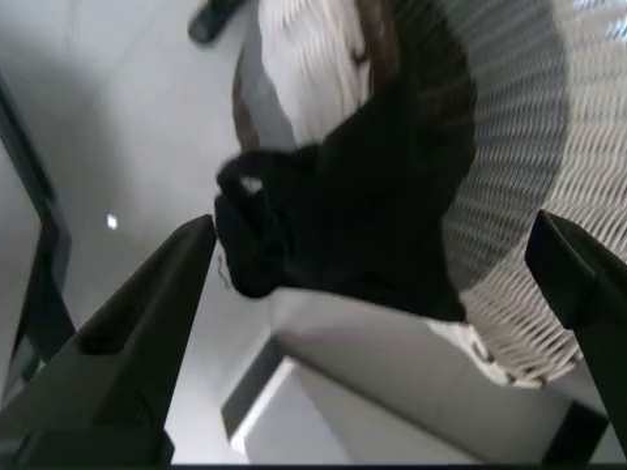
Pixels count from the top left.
What is the distance between the camera and the point at [408, 362]?
Options: 36.3 cm | 84.5 cm | 129.0 cm | 55.4 cm

84.5 cm

Camera-to-point at [525, 89] range?
Options: 85.9 cm | 51.9 cm

51.9 cm

Hey, which is nearer the camera, the point at [272, 308] or the point at [314, 449]?
Options: the point at [272, 308] | the point at [314, 449]

the point at [314, 449]

Distance from the point at [314, 449] to the point at [272, 308]?
Options: 12.8 cm | 24.6 cm

24.6 cm

I want to know how far the point at [103, 226] is from the camera.
Options: 140.3 cm | 63.8 cm | 308.6 cm | 678.9 cm

63.8 cm

Which of the point at [451, 93] and the point at [463, 426] is the camera farther from?
Options: the point at [463, 426] | the point at [451, 93]

the point at [463, 426]

